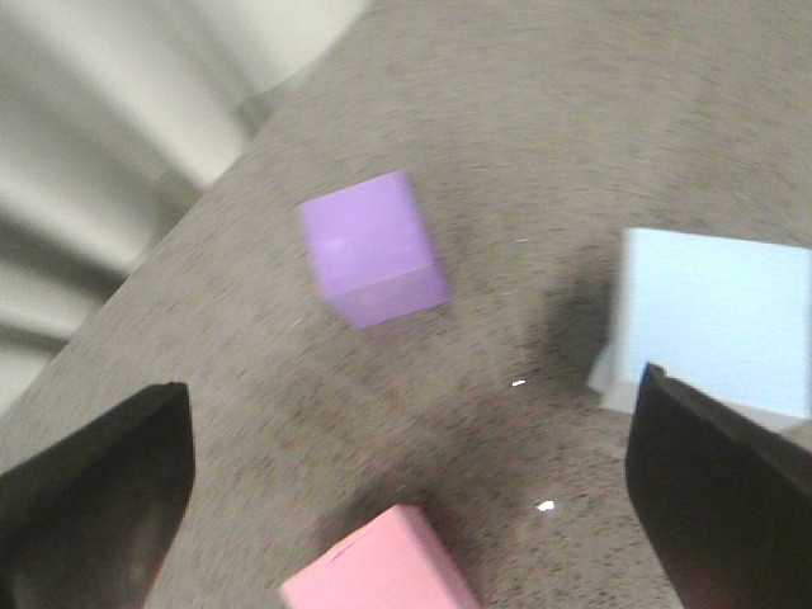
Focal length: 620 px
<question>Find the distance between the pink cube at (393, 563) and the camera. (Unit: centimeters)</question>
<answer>about 26.2 centimeters</answer>
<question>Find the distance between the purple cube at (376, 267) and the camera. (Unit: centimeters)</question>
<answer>about 31.3 centimeters</answer>
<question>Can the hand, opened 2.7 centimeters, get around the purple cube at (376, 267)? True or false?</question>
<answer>false</answer>
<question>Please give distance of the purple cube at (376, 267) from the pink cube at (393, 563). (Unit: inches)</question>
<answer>about 5.3 inches</answer>
